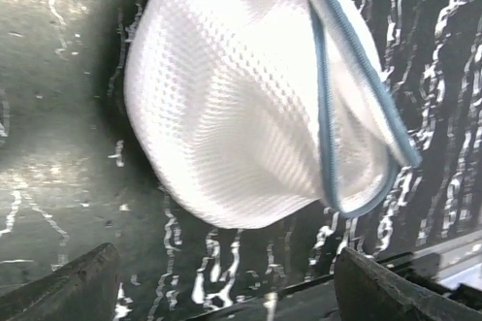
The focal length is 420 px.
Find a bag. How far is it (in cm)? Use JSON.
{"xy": [269, 128], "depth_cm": 18.6}
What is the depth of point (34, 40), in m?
0.207
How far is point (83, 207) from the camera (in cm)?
24.8
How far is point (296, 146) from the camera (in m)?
0.181
